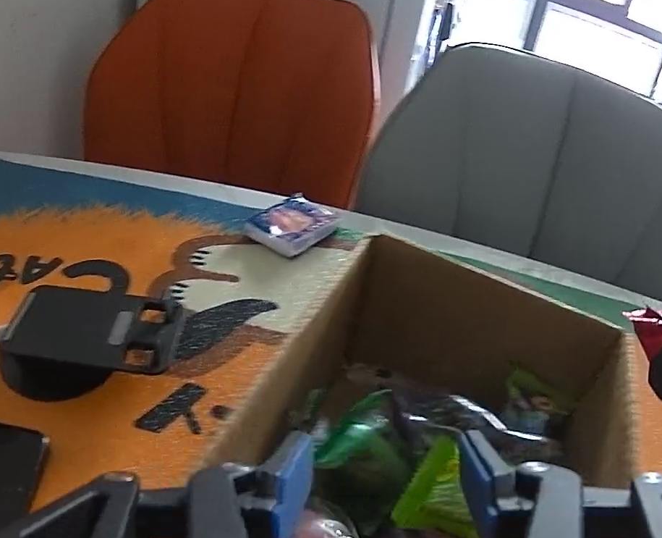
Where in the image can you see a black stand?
(95, 340)

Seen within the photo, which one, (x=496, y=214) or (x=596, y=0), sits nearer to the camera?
(x=496, y=214)

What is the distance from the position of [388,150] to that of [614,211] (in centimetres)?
29.4

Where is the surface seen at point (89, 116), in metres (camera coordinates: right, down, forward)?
(-0.380, -0.243, 0.762)

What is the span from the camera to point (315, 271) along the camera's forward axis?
423 mm

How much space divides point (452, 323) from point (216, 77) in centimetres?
64.6

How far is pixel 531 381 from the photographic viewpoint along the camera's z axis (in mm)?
280

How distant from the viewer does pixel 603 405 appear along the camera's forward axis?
0.786ft

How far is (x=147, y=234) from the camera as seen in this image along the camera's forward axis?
436 millimetres

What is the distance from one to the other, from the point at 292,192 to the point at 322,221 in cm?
34.7

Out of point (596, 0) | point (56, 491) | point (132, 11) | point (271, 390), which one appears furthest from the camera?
point (596, 0)

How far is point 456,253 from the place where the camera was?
476 mm

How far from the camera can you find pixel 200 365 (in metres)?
0.327

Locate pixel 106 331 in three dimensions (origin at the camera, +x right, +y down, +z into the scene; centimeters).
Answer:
(-13.6, 3.5, 30.6)

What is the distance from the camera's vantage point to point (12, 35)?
2.093ft

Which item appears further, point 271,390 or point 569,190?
point 569,190

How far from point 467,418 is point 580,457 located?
0.244ft

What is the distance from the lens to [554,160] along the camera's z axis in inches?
24.65
